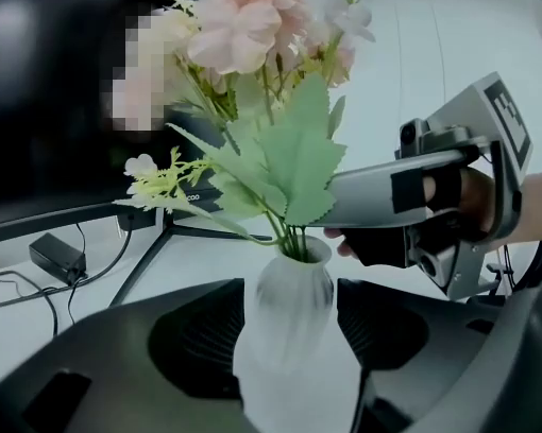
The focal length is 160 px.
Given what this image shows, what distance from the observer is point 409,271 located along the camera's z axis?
26.0 centimetres

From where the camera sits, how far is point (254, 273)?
24.9cm

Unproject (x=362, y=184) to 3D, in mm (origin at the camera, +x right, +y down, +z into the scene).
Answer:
(41, -14, 63)

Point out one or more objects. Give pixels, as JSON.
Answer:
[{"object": "small white ribbed vase", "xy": [289, 308]}]

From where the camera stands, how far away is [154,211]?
0.31 m

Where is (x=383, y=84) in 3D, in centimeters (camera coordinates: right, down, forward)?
(67.3, -82.1, 65.5)

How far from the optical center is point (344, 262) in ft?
0.96

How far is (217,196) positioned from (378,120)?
3.370 ft

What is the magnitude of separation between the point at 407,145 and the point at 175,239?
0.37m

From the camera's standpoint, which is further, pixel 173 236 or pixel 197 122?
pixel 173 236

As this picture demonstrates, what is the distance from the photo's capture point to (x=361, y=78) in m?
0.71

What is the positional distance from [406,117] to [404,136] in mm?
1009

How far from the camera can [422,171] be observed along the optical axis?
5.3 centimetres

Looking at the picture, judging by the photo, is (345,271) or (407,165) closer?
(407,165)

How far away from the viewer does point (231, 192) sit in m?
0.09

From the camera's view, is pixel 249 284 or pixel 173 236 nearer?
pixel 249 284

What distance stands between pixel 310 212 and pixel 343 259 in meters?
0.28

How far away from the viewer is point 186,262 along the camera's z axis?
24.9cm
